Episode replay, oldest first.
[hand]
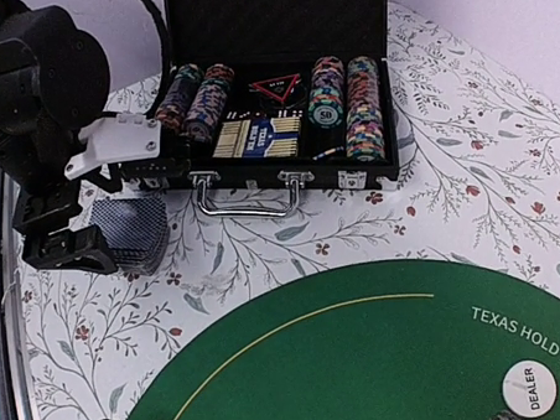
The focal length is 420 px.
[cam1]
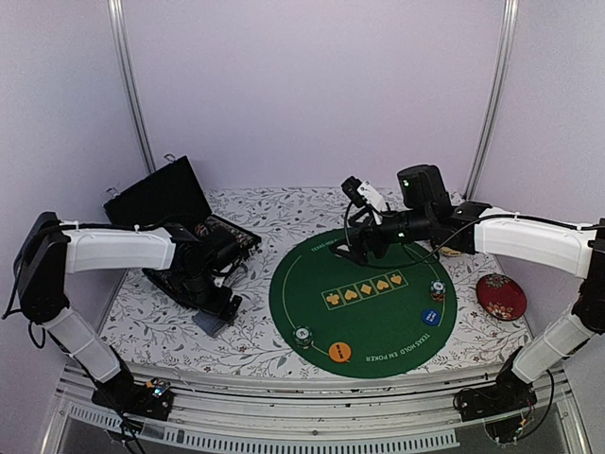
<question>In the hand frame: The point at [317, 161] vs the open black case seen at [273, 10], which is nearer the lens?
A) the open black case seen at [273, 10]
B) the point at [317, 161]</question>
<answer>B</answer>
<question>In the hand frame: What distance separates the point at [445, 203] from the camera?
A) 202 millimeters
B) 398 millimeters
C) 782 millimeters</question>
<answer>B</answer>
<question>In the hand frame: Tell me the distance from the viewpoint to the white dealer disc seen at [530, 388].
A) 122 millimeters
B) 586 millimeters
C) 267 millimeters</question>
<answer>C</answer>
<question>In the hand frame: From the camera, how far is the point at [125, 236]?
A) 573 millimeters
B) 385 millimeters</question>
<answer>B</answer>
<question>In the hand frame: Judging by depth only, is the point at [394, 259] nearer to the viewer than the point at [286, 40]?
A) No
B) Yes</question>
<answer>B</answer>
